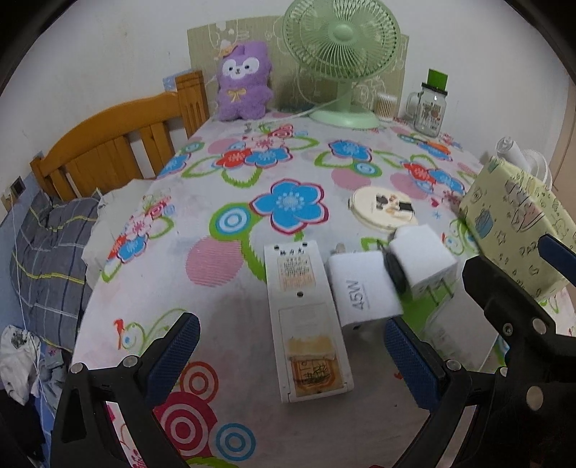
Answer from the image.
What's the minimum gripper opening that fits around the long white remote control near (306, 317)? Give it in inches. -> 1.7 in
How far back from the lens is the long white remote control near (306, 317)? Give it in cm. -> 13.8 cm
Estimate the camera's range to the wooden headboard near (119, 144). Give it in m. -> 0.500 m
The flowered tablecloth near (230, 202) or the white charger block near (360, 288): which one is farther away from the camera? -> the flowered tablecloth
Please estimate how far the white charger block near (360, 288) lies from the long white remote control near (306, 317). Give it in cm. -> 4.2 cm
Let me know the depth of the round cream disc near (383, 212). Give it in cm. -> 22.1 cm
